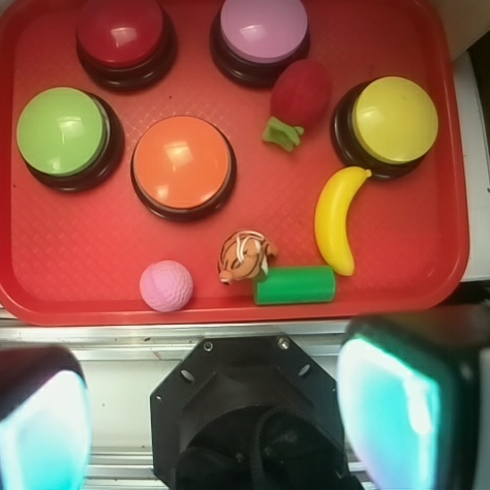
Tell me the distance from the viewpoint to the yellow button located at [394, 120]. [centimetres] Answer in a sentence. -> From the viewpoint of this photo, the yellow button located at [394, 120] is 25.6 cm away.
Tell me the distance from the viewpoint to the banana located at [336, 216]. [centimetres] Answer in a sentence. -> From the viewpoint of this photo, the banana located at [336, 216] is 27.0 cm away.
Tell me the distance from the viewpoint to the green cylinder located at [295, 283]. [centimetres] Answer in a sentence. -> From the viewpoint of this photo, the green cylinder located at [295, 283] is 26.5 cm away.
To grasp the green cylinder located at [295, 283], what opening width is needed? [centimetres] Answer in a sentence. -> The true width of the green cylinder located at [295, 283] is 3.0 cm.
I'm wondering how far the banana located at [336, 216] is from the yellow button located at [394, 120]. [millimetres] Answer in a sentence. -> The 3D distance between the yellow button located at [394, 120] and the banana located at [336, 216] comes to 86 mm.
